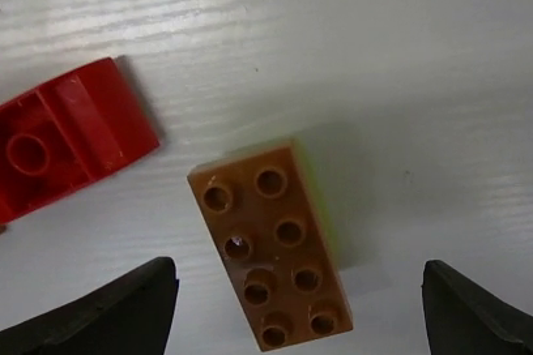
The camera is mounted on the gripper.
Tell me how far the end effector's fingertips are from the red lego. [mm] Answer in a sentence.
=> It measures 77 millimeters.
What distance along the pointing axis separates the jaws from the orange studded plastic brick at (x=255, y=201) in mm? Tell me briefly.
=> Estimated 10 millimeters.
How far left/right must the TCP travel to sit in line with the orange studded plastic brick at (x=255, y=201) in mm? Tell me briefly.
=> Maybe 11 millimeters left.
